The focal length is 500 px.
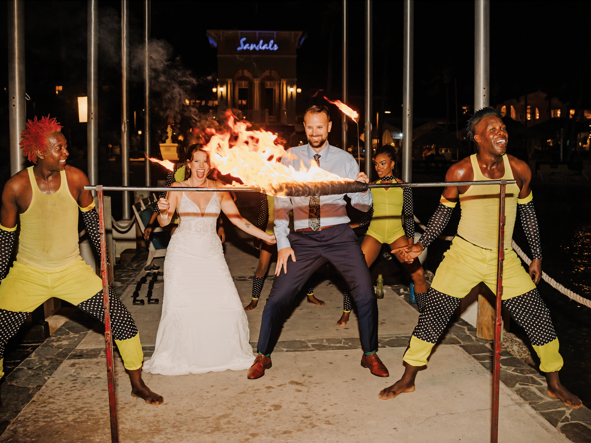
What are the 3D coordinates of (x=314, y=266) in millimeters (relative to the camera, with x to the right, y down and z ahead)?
(169, 407, 4559)

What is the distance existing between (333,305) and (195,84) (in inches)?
1888

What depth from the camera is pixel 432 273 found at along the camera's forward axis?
8.23 metres

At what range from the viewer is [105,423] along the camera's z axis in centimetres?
374

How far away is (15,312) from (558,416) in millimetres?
4220

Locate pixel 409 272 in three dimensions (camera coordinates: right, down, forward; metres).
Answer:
(1.40, 0.63, 6.21)

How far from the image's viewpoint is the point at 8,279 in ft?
12.8

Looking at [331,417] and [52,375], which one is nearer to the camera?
[331,417]

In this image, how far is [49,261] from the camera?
3927 mm

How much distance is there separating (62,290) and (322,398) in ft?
7.39

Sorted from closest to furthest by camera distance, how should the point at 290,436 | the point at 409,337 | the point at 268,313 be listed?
the point at 290,436
the point at 268,313
the point at 409,337

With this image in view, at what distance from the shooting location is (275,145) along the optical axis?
4715 mm

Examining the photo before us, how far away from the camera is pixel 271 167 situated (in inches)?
167

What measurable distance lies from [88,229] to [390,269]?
6302 mm

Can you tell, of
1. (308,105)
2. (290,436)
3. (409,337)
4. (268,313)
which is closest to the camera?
(290,436)

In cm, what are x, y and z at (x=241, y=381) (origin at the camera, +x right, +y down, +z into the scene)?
(-48, 142, 448)

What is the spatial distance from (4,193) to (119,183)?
24107 millimetres

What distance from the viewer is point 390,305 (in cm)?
685

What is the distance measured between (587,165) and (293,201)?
30036 mm

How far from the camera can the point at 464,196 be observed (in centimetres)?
417

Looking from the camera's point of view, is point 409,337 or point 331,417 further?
point 409,337

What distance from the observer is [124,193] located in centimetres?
1209

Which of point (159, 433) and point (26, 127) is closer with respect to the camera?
point (159, 433)
